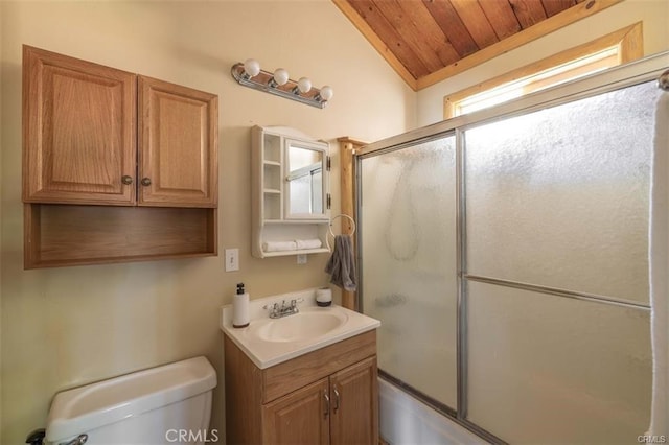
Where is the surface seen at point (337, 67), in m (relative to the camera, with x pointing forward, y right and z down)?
(1.87, 0.02, -1.07)

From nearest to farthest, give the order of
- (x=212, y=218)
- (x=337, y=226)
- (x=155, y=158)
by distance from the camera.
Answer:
1. (x=155, y=158)
2. (x=212, y=218)
3. (x=337, y=226)

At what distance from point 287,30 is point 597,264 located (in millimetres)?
1934

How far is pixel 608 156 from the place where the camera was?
1.01 m

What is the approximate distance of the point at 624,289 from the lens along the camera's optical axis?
98cm

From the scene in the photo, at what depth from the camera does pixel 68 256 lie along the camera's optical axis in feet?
3.40

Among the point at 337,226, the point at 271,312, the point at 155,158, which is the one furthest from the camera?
the point at 337,226

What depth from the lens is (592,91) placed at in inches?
40.1

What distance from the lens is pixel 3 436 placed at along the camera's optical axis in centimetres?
95

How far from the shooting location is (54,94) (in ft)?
2.93

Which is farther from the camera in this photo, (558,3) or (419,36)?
(419,36)

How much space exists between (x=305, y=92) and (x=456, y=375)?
1795 mm

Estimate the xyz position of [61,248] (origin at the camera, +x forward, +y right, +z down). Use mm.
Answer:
(1028, -1038, 97)

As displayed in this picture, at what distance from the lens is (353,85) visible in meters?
1.96

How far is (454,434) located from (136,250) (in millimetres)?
1774

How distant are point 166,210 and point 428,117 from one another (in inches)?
83.7

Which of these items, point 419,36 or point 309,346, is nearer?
point 309,346

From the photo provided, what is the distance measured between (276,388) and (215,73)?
1485 mm

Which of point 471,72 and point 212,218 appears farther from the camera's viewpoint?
point 471,72

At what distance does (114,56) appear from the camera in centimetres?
113

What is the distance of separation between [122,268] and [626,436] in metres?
2.05

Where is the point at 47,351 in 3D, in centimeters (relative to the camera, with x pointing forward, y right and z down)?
(102, -108, 48)

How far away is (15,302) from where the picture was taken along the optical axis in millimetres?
969
